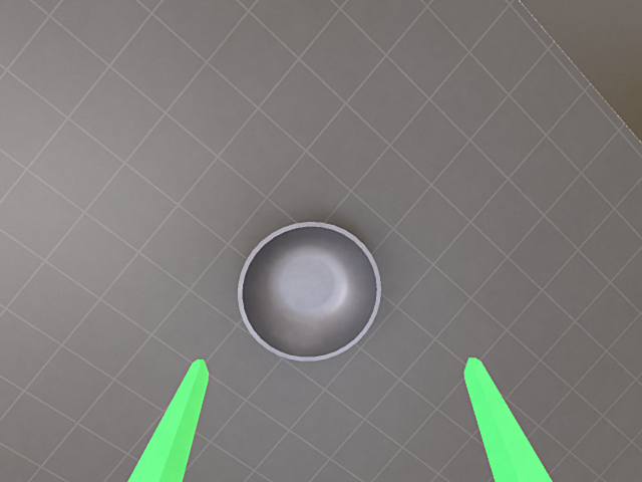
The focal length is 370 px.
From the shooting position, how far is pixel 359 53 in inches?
10.37

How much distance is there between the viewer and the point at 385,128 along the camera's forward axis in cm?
27.4

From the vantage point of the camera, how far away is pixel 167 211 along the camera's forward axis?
0.866ft

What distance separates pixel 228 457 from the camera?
0.299 m

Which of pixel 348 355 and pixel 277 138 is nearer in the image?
pixel 277 138

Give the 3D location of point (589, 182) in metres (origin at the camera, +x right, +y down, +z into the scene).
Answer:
(0.218, -0.048, 0.300)

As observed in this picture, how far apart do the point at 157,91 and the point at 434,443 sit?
354mm

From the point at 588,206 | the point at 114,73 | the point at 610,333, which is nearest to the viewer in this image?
the point at 114,73

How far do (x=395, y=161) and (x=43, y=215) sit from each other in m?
0.252

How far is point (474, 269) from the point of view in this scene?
30.0 cm

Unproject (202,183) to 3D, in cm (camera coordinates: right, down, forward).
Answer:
(-8.5, -4.1, 26.4)

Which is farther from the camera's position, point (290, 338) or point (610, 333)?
point (610, 333)

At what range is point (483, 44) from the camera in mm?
273

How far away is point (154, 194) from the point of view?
261 millimetres

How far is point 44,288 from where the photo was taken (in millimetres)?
262

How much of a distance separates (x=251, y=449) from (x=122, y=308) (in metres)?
0.152

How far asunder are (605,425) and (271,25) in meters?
0.442
